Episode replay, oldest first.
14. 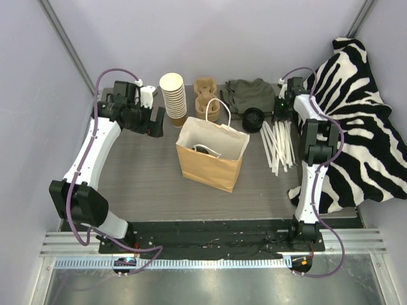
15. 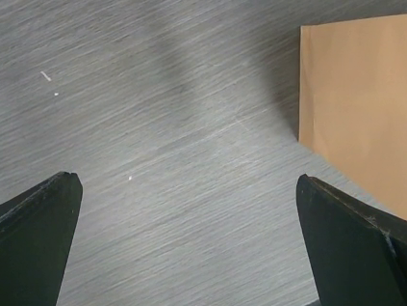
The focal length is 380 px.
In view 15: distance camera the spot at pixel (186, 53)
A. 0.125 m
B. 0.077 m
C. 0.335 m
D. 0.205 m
C.

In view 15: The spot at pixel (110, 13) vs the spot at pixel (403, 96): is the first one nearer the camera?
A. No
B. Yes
A.

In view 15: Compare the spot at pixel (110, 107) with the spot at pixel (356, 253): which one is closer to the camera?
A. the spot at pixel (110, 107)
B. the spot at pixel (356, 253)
B.

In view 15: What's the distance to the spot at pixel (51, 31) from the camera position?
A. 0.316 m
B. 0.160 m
A.

